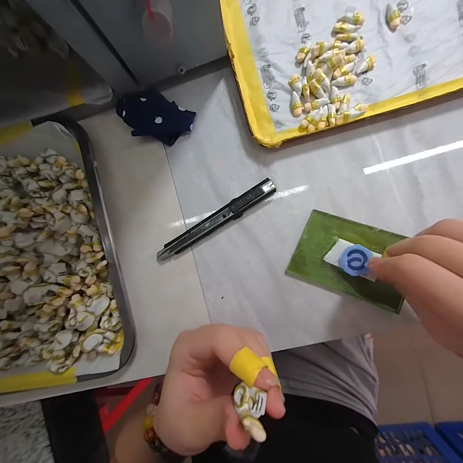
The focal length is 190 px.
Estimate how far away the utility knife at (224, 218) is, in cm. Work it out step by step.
Edge pixels: (157, 260), (273, 183)
Actual span parallel to the image plane ≈ 13.9 cm
Apparent span = √((273 − 157)² + (260 − 183)²) = 139 px
Depth = focal length × actual span / apparent span = 190 × 13.9 / 139 = 19.0 cm
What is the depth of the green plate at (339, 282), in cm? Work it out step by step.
Edge pixels: (289, 260), (403, 300)
Actual span parallel to the image plane ≈ 11.1 cm
Apparent span = √((403 − 289)² + (300 − 260)²) = 121 px
Depth = focal length × actual span / apparent span = 190 × 11.1 / 121 = 17.4 cm
